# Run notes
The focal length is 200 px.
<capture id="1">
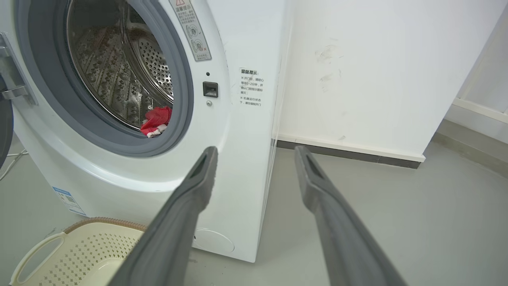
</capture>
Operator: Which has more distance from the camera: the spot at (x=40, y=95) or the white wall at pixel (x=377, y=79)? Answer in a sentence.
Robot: The farther one is the white wall at pixel (x=377, y=79).
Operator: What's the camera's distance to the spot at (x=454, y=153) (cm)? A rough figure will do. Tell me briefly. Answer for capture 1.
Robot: 100 centimeters from the camera.
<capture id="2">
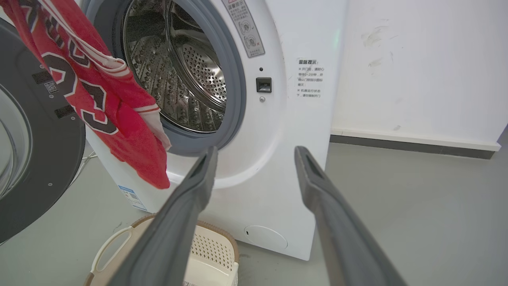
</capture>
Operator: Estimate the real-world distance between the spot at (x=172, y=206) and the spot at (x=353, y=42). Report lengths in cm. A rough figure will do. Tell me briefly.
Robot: Somewhere around 82 centimeters.
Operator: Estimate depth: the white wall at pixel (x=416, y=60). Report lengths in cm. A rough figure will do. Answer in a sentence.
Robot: I'd say 65 centimeters.
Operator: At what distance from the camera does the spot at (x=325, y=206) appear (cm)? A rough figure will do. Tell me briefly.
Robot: 8 centimeters from the camera.
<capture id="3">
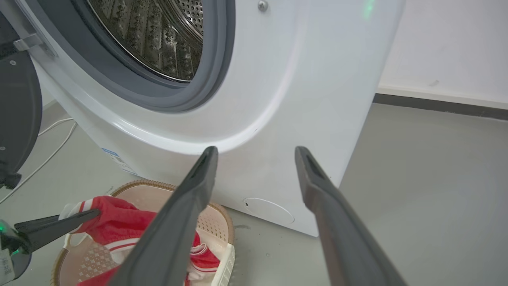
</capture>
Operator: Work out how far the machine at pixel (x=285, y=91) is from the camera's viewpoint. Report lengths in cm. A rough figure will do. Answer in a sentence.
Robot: The camera is 19 centimeters from the machine at pixel (x=285, y=91).
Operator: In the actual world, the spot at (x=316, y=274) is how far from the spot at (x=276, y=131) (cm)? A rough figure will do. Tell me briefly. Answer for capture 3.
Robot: Approximately 35 centimeters.
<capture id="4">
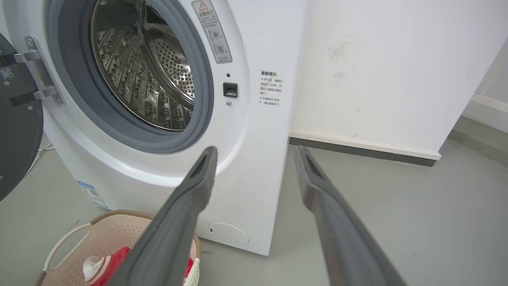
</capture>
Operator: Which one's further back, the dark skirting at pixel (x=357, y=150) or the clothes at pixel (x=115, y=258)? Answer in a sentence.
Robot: The dark skirting, it's more distant.
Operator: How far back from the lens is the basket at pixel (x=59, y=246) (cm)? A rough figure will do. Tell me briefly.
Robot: Approximately 40 centimeters.
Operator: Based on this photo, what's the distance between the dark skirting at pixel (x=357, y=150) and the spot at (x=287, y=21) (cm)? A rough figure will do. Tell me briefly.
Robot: Best guess: 86 centimeters.
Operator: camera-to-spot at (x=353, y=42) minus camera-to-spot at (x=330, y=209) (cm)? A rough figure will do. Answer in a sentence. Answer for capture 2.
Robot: The spot at (x=353, y=42) is farther by 61 centimeters.
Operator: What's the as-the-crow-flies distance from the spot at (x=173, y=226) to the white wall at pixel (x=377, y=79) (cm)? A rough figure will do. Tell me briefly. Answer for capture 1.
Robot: Straight line: 88 centimeters.
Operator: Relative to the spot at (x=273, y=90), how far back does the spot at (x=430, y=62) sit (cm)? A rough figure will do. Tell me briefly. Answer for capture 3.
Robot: About 39 centimeters.
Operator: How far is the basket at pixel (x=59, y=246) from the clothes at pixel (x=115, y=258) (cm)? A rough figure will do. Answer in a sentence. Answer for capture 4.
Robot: It's about 12 centimeters.
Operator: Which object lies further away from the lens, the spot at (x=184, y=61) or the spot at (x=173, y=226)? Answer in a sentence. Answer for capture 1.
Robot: The spot at (x=184, y=61), it's more distant.
